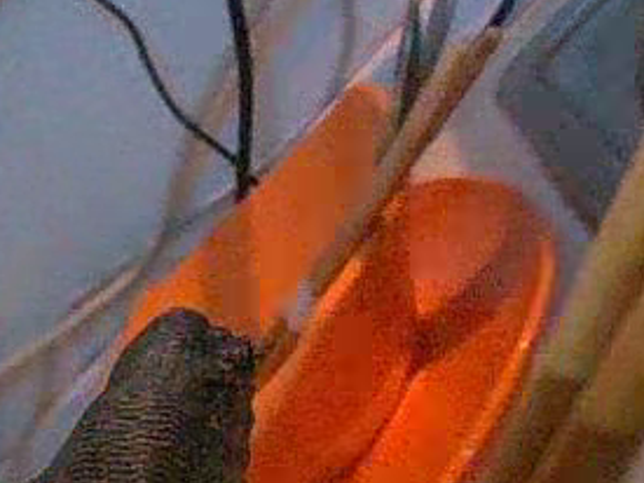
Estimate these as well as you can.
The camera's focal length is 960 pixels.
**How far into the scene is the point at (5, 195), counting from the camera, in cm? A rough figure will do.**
50 cm.

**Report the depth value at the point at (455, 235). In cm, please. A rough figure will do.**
34 cm.

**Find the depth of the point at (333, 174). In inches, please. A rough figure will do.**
15 in.

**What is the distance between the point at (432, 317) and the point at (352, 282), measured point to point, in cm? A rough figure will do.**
9 cm.

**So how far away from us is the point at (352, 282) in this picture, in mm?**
254 mm.

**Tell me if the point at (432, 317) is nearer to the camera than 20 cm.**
Nope.

